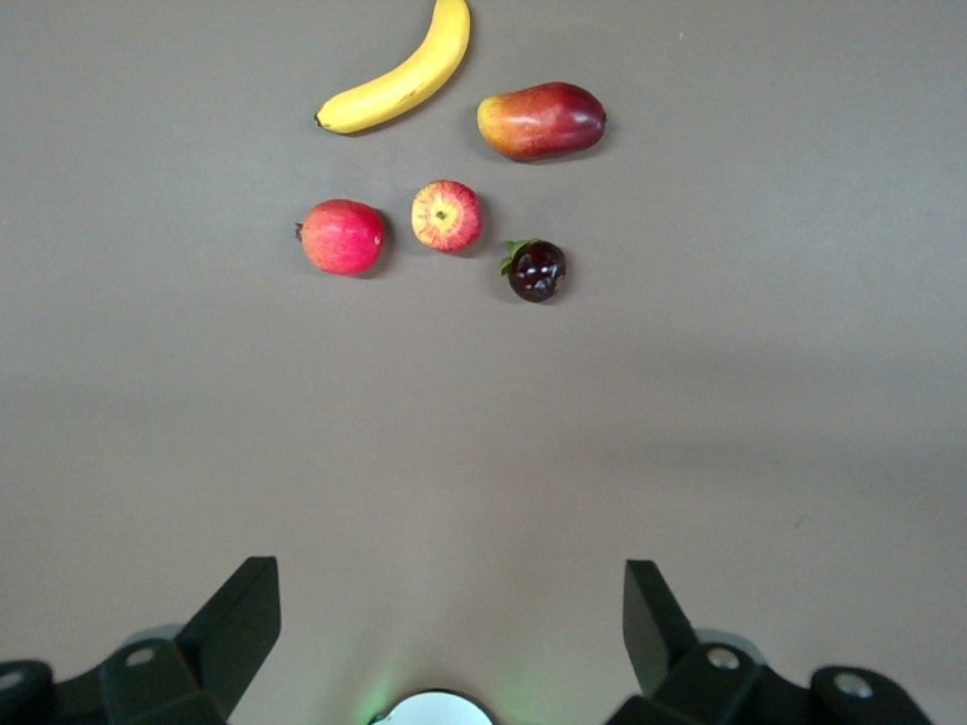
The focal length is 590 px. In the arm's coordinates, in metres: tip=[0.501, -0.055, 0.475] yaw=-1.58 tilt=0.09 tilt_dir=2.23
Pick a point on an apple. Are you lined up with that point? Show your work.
Apple: at (447, 225)
Spot straight below the gripper: (510, 362)
Gap right in the picture: about -0.056 m
Gap up in the picture: about 0.140 m
Picture right, in the arm's axes = (cos(yaw), sin(yaw)) = (cos(-1.58), sin(-1.58)) = (-0.009, -1.000)
Picture up, in the arm's axes = (-sin(yaw), cos(yaw)) = (1.000, -0.009)
Move = gap right * picture right + gap up * picture up = -0.056 * (-0.009, -1.000) + 0.140 * (1.000, -0.009) = (0.141, 0.055) m
Target = tip + move = (0.501, -0.055) + (0.141, 0.055) = (0.642, 0.000) m
Length of the move = sqrt(0.141^2 + 0.055^2) = 0.151 m
Lined up (within 0.02 m)? 0.151 >= 0.02, so no
